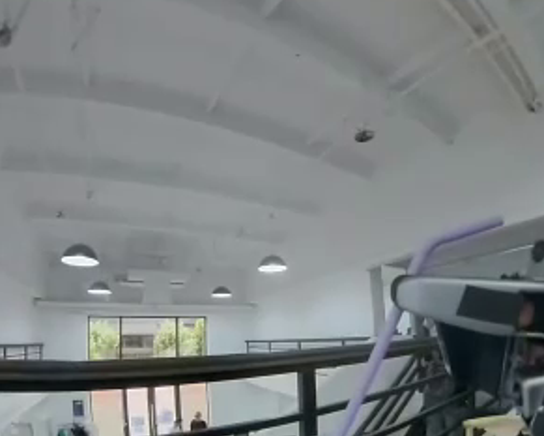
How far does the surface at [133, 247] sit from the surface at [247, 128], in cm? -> approx. 425.5 cm
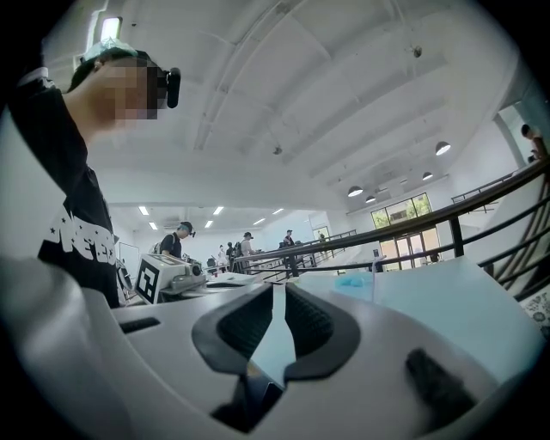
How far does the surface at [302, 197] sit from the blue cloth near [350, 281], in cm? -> approx. 413.6 cm
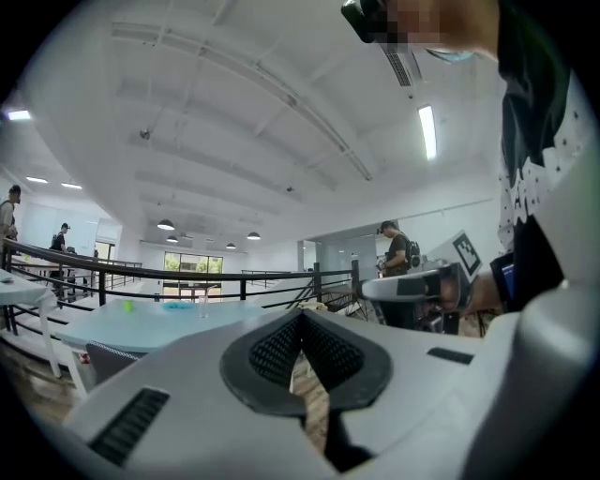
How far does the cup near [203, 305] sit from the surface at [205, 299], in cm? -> approx. 4.1 cm
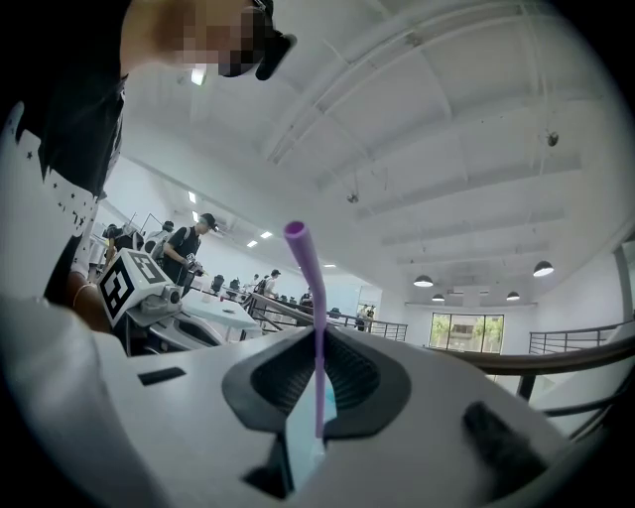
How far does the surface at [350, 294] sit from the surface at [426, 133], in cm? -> approx. 500.7 cm
